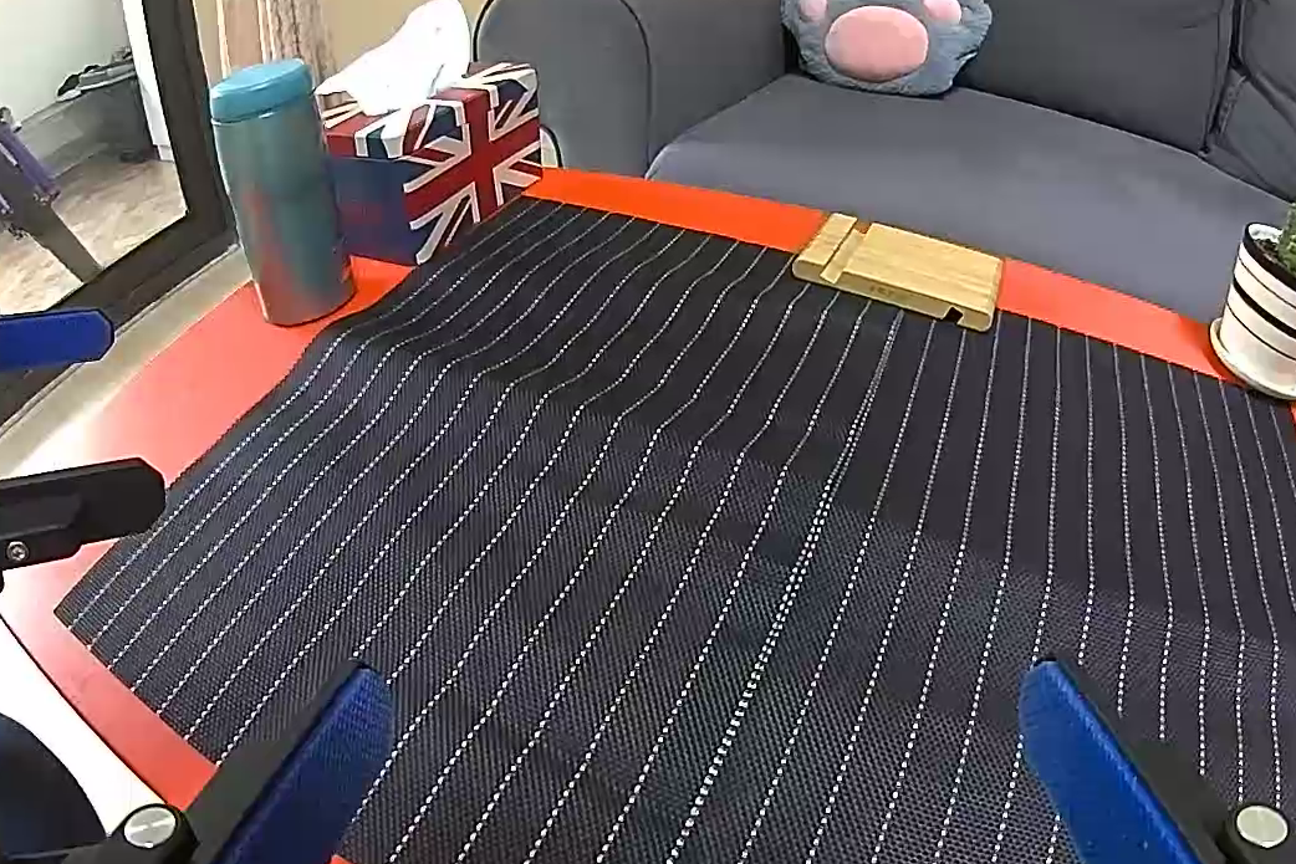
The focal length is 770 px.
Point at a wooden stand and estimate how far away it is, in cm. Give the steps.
Location: (932, 277)
Edges: (809, 241), (997, 296)
Size in the image = √((997 - 809)² + (296 - 241)²) = 196 px
Physical size ≈ 12.5 cm
Distance from the camera = focal length · physical size / size in the image = 770 · 12.5 / 196 = 49.1 cm
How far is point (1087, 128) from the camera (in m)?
0.92
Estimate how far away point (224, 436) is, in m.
0.35
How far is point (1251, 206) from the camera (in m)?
0.78
